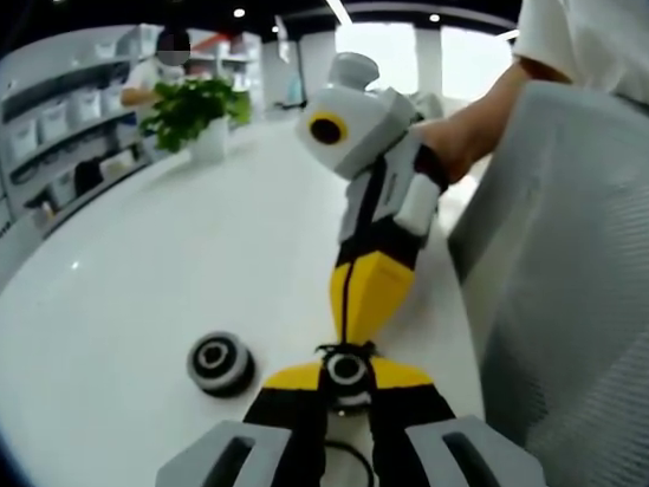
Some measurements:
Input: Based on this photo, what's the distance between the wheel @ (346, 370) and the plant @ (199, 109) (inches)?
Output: approximately 28.9 inches
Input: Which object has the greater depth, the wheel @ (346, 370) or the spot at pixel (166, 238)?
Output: the spot at pixel (166, 238)
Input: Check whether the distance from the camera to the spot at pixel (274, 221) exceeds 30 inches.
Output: no
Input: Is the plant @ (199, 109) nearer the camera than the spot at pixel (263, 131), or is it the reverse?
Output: the plant @ (199, 109)
